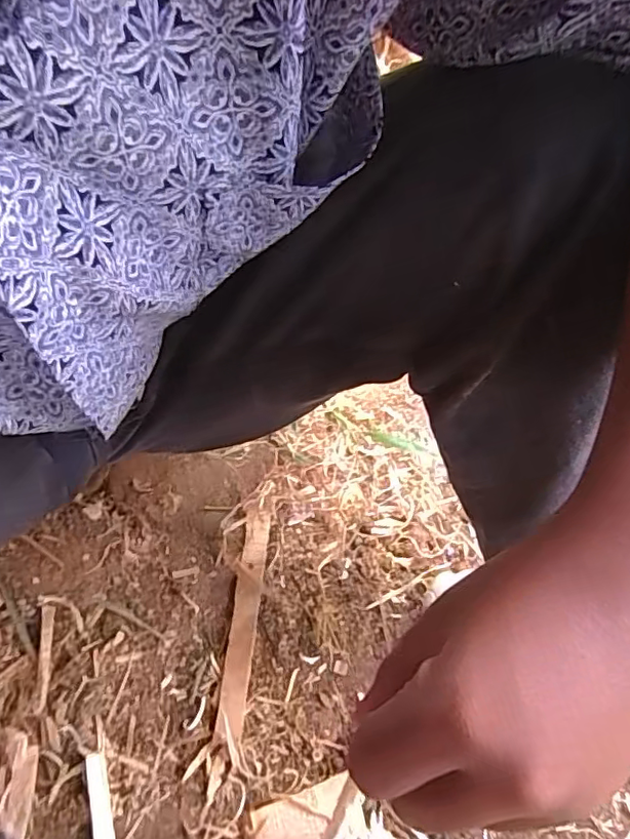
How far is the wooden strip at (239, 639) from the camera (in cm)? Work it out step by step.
Edges: (257, 505), (226, 741)
Actual size ≈ 20.3 cm
Size in the image = √((257 - 226)² + (741 - 505)²) = 238 px
Focal length ≈ 570 px
Distance from the camera = focal length · actual size / size in the image = 570 · 20.3 / 238 = 48.6 cm
